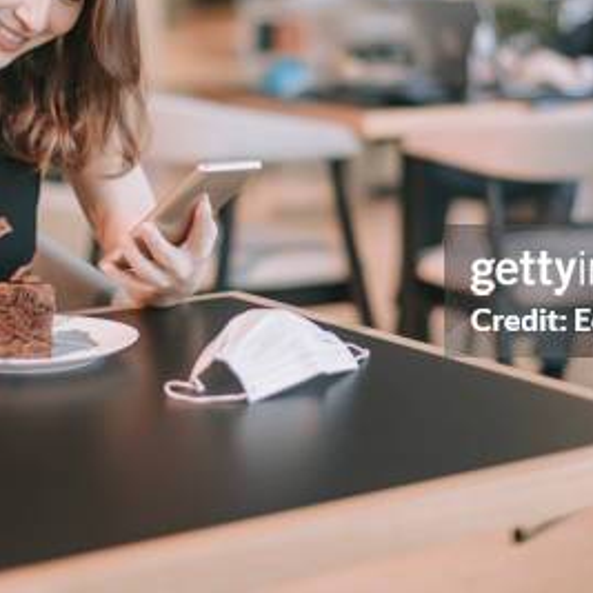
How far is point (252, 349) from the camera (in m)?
1.720
